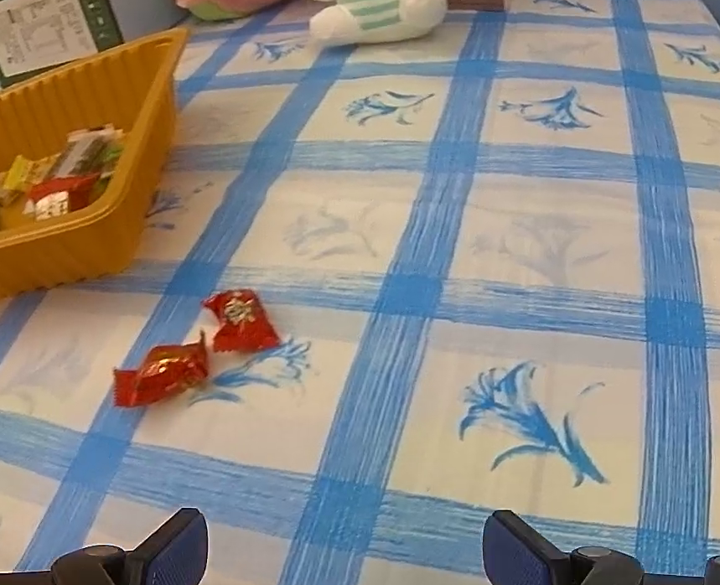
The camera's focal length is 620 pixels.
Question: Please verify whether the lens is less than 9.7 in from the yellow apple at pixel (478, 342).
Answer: I don't see the yellow apple anywhere in the frame.

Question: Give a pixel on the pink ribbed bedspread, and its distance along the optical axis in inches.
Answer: There isn't a pink ribbed bedspread in this view.

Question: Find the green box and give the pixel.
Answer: (46, 10)

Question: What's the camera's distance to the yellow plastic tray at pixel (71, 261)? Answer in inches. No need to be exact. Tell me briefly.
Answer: The camera is 13 in from the yellow plastic tray at pixel (71, 261).

